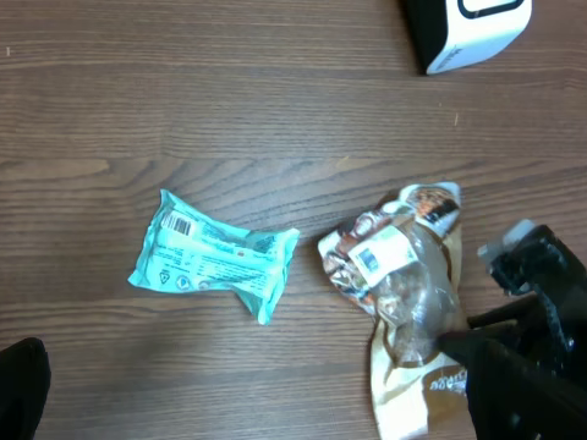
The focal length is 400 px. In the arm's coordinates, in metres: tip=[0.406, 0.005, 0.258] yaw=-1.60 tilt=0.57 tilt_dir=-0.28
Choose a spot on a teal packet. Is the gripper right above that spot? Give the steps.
Teal packet: pixel (203, 256)
Spot straight below the gripper: (205, 289)
Offset right in the picture ≈ -0.002 m
Offset up in the picture ≈ 0.028 m
Picture right, in the arm's axes = (cos(yaw), sin(yaw)) = (cos(-1.60), sin(-1.60)) = (-0.029, -1.000)
Picture up, in the arm's axes = (-sin(yaw), cos(yaw)) = (1.000, -0.029)
Move = offset right × picture right + offset up × picture up = -0.002 × (-0.029, -1.000) + 0.028 × (1.000, -0.029) = (0.028, 0.001) m
Goal = tip + move = (0.406, 0.005) + (0.028, 0.001) = (0.434, 0.006) m
Distance to move = √(0.028² + 0.001²) = 0.028 m
Lined up (within 0.02 m)? 0.028 ≥ 0.02, so no
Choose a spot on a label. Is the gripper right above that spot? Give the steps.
Label: pixel (382, 254)
Spot straight below the gripper: (205, 289)
Offset right in the picture ≈ 0.149 m
Offset up in the picture ≈ 0.031 m
Picture right, in the arm's axes = (cos(yaw), sin(yaw)) = (cos(-1.60), sin(-1.60)) = (-0.029, -1.000)
Picture up, in the arm's axes = (-sin(yaw), cos(yaw)) = (1.000, -0.029)
Move = offset right × picture right + offset up × picture up = 0.149 × (-0.029, -1.000) + 0.031 × (1.000, -0.029) = (0.027, -0.150) m
Goal = tip + move = (0.406, 0.005) + (0.027, -0.150) = (0.433, -0.145) m
Distance to move = √(0.027² + (-0.150)²) = 0.152 m
Lined up (within 0.02 m)? 0.152 ≥ 0.02, so no
